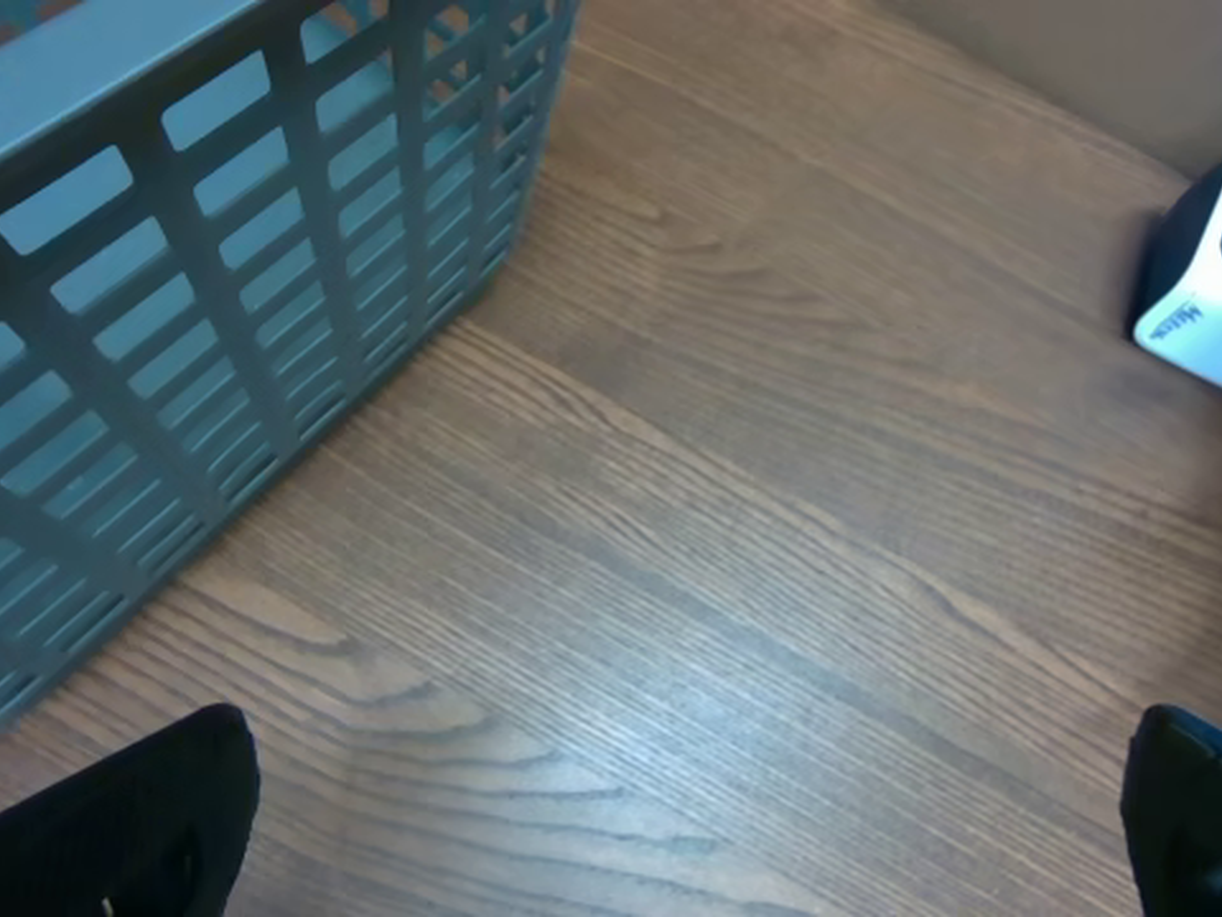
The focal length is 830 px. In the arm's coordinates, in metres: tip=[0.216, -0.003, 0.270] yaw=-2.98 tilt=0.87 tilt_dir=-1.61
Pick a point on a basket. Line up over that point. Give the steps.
Basket: at (194, 202)
Spot straight below the gripper: (514, 784)
Offset right in the picture ≈ -0.093 m
Offset up in the picture ≈ 0.119 m
Picture right, in the arm's axes = (cos(yaw), sin(yaw)) = (cos(-2.98), sin(-2.98)) = (-0.987, -0.161)
Picture up, in the arm's axes = (-sin(yaw), cos(yaw)) = (0.161, -0.987)
Move = offset right × picture right + offset up × picture up = -0.093 × (-0.987, -0.161) + 0.119 × (0.161, -0.987) = (0.111, -0.102) m
Target = tip + move = (0.216, -0.003) + (0.111, -0.102) = (0.327, -0.105) m
Length of the move = √(0.111² + (-0.102)²) = 0.151 m
Lined up already (within 0.02 m)? 0.151 ≥ 0.02, so no
